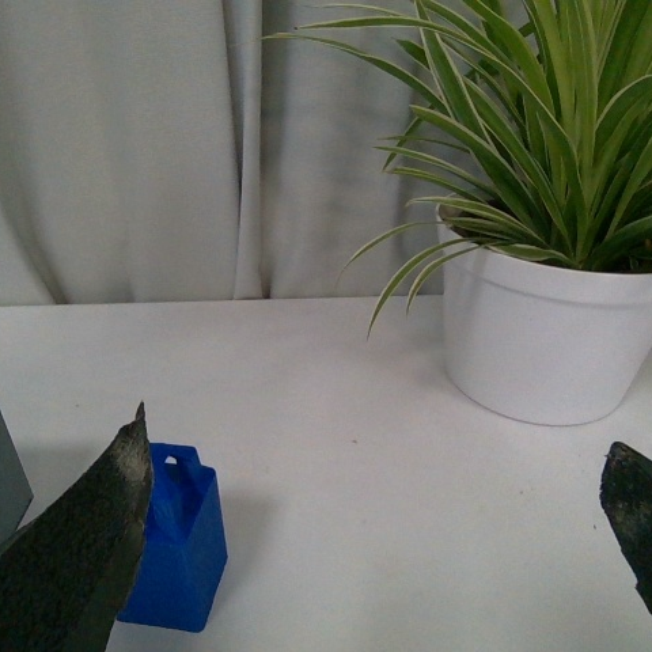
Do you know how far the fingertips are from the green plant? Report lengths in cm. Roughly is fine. 28 cm
